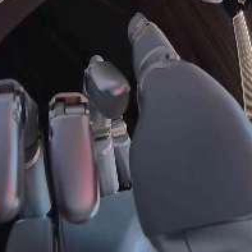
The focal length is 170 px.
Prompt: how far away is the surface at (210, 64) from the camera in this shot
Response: approx. 1.3 meters

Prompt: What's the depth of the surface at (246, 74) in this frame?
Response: approx. 1.7 meters

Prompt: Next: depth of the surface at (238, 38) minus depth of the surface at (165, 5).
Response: approx. 0.9 meters

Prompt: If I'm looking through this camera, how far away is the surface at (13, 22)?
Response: approx. 0.3 meters

